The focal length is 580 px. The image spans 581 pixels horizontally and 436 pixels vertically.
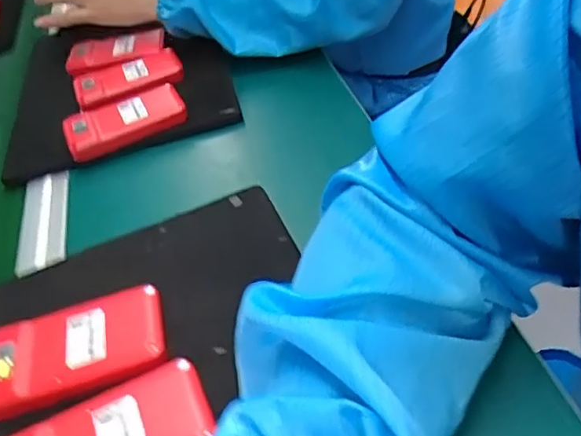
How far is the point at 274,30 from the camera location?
641 mm

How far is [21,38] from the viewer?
76.9 centimetres

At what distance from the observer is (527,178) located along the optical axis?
0.279 metres

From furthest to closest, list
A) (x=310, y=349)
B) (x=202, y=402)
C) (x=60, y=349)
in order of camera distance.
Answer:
(x=60, y=349), (x=202, y=402), (x=310, y=349)

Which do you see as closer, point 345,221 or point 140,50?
point 345,221

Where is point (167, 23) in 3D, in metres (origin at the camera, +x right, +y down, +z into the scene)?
(-0.141, -0.224, 0.659)

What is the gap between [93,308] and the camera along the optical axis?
0.406 metres

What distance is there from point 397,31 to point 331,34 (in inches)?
8.82

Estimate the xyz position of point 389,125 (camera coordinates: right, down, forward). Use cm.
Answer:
(6.1, -5.7, 35.6)

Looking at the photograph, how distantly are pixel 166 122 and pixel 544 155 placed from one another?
404 mm

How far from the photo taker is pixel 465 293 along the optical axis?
0.297 metres

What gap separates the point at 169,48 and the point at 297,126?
0.195m

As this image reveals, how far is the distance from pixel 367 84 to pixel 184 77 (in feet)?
1.162

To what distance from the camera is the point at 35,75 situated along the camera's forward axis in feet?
2.110

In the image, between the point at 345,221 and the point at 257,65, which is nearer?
the point at 345,221

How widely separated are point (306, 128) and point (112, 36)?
29.1 cm

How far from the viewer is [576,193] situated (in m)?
0.278

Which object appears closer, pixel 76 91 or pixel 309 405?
pixel 309 405

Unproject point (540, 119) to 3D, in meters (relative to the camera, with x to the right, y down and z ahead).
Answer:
(0.117, -0.046, 0.268)

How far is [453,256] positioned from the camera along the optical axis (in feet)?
1.006

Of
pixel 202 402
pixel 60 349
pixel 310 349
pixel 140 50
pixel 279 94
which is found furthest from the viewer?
pixel 140 50

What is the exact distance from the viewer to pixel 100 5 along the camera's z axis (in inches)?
27.53

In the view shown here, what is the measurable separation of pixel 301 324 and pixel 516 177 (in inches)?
4.96
